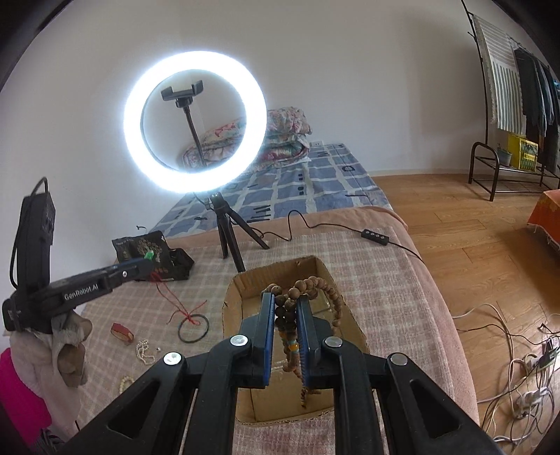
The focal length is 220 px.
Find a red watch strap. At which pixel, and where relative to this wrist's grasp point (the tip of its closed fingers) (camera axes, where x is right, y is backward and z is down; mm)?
[123,331], offset (-340, -210, 153)

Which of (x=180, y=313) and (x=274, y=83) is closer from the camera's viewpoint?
(x=180, y=313)

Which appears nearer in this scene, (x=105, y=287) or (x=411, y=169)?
(x=105, y=287)

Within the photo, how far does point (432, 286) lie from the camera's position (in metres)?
0.345

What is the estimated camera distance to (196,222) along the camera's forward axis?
790 millimetres

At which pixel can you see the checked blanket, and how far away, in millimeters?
(147,305), 453 millimeters

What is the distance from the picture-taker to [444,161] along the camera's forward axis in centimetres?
137.9

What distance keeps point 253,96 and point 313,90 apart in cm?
133.7

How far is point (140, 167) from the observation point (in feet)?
1.058

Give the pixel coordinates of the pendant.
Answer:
(151, 256)

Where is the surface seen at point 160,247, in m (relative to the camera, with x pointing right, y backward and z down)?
(-0.294, -0.464, 0.011)

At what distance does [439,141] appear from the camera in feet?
4.236

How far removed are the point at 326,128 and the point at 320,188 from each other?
2.982ft

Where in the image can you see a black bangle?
(193, 326)

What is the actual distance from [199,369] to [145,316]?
48.5 cm

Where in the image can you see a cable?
(375, 238)

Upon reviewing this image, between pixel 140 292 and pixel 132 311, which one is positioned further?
pixel 140 292

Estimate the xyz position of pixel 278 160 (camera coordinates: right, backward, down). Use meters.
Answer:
(-0.016, -1.132, -0.455)

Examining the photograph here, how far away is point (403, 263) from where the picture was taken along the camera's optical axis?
0.391 meters

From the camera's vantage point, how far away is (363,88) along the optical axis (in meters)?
1.181

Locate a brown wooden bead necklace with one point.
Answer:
(317, 285)

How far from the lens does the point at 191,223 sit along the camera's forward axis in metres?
0.798

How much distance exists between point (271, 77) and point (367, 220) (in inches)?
52.80
